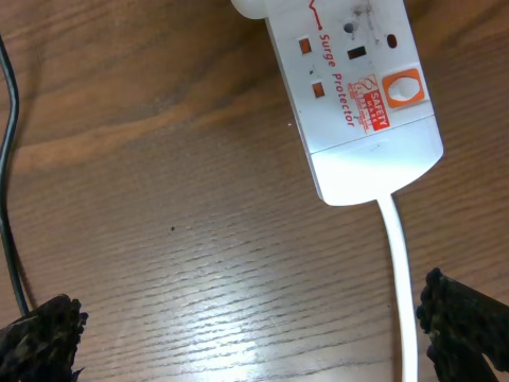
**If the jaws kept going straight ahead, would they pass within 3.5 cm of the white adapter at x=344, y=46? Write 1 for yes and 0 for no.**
0

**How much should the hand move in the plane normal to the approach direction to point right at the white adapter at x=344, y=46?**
right: 5.1 cm, up: 6.5 cm

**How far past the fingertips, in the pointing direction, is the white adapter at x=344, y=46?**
10.7 cm

